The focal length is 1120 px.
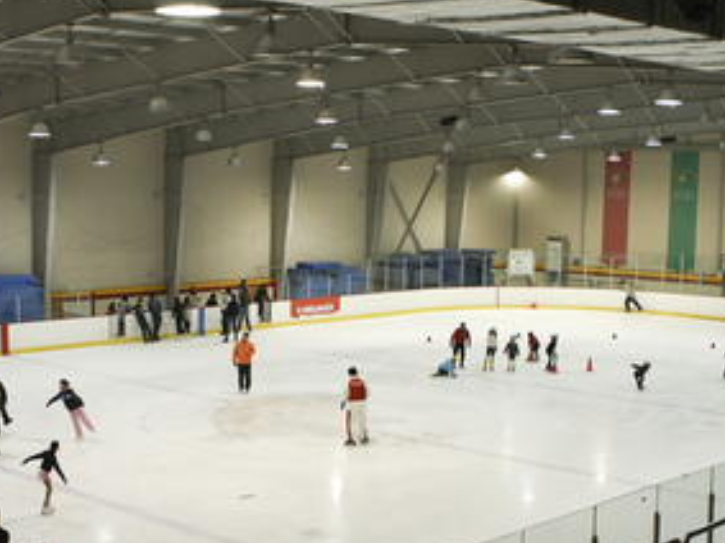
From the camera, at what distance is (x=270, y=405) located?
2310 centimetres

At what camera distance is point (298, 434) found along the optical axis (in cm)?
2041

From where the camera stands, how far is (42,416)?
70.0 ft

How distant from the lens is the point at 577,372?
28640 mm

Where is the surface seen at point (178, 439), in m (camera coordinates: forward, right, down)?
(19.73, -3.30, 3.00)

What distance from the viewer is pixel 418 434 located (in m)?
20.6

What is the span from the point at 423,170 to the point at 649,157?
1032 centimetres

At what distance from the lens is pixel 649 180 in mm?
53422

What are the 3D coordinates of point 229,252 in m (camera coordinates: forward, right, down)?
(44.75, -5.36, -0.74)

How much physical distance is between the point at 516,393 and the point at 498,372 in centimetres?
307

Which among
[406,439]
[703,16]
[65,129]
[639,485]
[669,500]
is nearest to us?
[669,500]

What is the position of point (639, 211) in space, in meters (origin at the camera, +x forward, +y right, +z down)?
(53.95, 12.88, -2.75)

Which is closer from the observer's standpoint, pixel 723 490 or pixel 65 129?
pixel 723 490

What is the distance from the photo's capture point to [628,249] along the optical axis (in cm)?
5439

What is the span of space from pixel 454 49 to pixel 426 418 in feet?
32.9

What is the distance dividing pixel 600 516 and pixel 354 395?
453 inches

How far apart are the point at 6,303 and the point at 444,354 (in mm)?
14215

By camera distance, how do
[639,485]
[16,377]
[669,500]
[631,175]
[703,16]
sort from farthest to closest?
[631,175] > [16,377] > [639,485] > [703,16] > [669,500]

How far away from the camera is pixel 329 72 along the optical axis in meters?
31.3

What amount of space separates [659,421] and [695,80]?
1451cm

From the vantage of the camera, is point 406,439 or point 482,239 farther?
point 482,239

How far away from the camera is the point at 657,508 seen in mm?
8373

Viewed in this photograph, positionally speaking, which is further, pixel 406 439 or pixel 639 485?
pixel 406 439
